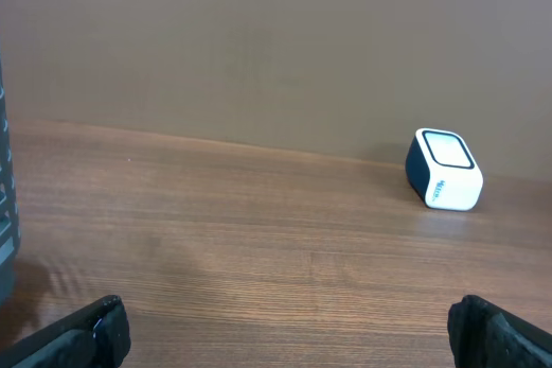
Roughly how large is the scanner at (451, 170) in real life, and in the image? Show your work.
Actual size ≈ 11.7 cm
Edges: (404, 166), (481, 173)
Size in the image = √((481 - 404)² + (173 - 166)²) = 77 px
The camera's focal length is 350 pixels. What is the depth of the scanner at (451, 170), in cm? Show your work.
Distance from the camera = focal length · actual size / size in the image = 350 · 11.7 / 77 = 53.2 cm
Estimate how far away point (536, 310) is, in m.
0.372
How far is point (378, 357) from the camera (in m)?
0.290
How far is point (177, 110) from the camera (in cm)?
59.5
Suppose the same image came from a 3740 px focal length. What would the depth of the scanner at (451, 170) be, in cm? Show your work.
Distance from the camera = focal length · actual size / size in the image = 3740 · 11.7 / 77 = 568.3 cm
